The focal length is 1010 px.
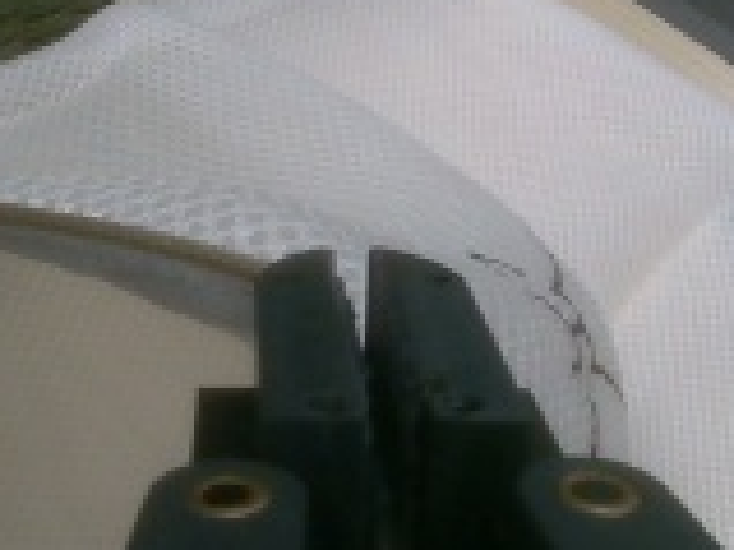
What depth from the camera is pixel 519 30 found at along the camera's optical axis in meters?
0.42

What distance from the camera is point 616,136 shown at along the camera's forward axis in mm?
395

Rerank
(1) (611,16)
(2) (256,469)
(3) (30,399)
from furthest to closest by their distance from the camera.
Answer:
(1) (611,16) > (3) (30,399) > (2) (256,469)

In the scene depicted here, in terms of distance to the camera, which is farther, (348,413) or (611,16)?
(611,16)

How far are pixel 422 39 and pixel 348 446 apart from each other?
1.137ft

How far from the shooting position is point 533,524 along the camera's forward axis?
68 mm

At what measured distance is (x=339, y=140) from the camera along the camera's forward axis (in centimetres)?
29.1

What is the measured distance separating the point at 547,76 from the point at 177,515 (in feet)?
1.20

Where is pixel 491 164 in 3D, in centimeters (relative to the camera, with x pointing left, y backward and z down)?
(-4.4, -36.8, -4.0)

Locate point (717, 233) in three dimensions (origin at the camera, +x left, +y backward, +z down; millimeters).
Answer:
(-124, -375, -15)

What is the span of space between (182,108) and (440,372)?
21.9cm

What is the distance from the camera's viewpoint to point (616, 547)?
0.07 meters

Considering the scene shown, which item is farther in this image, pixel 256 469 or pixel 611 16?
pixel 611 16

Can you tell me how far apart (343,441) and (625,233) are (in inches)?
11.87

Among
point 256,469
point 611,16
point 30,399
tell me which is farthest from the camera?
point 611,16

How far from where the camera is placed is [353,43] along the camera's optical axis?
39.5 centimetres

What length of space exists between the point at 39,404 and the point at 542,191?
0.20 meters

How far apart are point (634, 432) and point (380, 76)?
162 mm

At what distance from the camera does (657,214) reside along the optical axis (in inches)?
14.70

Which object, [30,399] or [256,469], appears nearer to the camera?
[256,469]

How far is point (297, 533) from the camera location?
0.07 meters

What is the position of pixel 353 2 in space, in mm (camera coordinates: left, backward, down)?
(6, -411, -111)

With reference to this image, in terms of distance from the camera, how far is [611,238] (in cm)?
36.0
